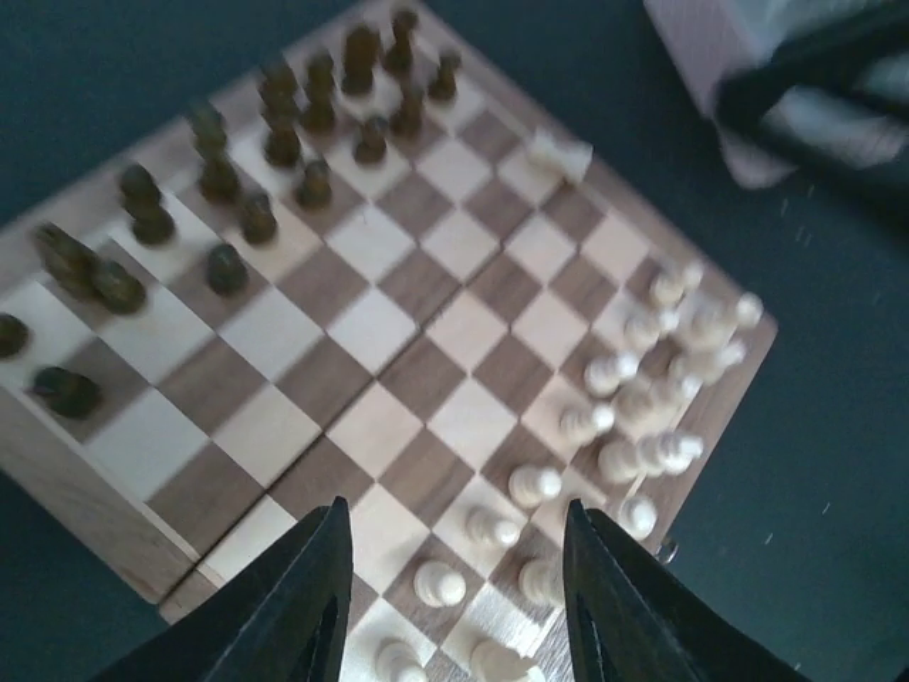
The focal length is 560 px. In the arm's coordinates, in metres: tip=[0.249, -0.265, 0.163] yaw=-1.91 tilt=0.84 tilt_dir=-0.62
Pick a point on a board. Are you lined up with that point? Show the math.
Board: pixel (395, 361)
Where the gripper would land if lowered vertically: (363, 544)
Gap right in the picture ≈ 0.009 m
Gap up in the picture ≈ 0.074 m
Picture right, in the arm's axes = (cos(yaw), sin(yaw)) = (cos(-1.91), sin(-1.91)) = (-0.333, -0.943)
Picture up, in the arm's axes = (-sin(yaw), cos(yaw)) = (0.943, -0.333)
Move = gap right × picture right + gap up × picture up = 0.009 × (-0.333, -0.943) + 0.074 × (0.943, -0.333) = (0.067, -0.033) m
Target = tip + move = (0.249, -0.265) + (0.067, -0.033) = (0.316, -0.298) m
Length of the move = √(0.067² + (-0.033)²) = 0.075 m
Lined up (within 0.02 m)? 0.075 ≥ 0.02, so no
